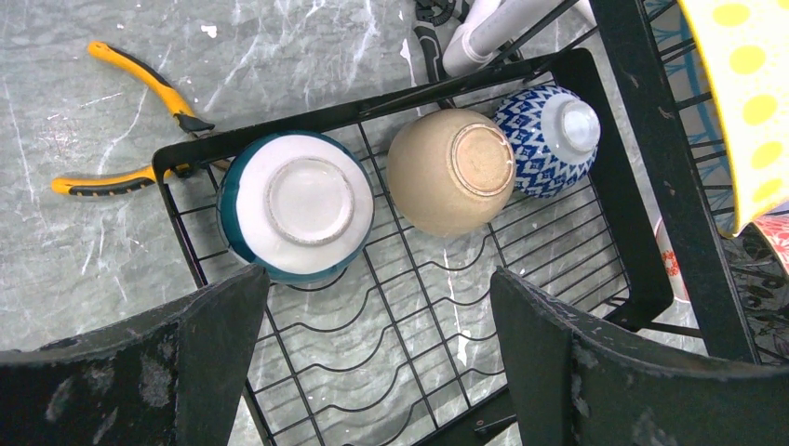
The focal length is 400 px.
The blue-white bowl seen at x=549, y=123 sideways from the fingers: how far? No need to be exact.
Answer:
right 15 centimetres
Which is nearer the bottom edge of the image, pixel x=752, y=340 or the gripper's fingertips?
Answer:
pixel x=752, y=340
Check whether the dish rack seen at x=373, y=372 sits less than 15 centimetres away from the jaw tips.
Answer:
no
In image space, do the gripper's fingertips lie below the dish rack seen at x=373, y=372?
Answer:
no
